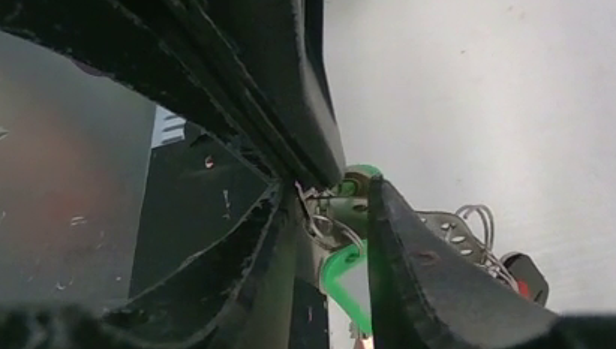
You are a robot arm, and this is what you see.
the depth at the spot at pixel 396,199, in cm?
About 12.9 cm.
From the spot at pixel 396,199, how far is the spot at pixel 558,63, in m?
About 0.304 m.
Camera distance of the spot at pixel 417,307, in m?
About 0.079 m.
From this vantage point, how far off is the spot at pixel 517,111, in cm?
About 38.2 cm.
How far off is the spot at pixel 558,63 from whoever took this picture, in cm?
About 38.9 cm.
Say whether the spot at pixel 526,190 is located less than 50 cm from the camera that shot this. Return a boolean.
True
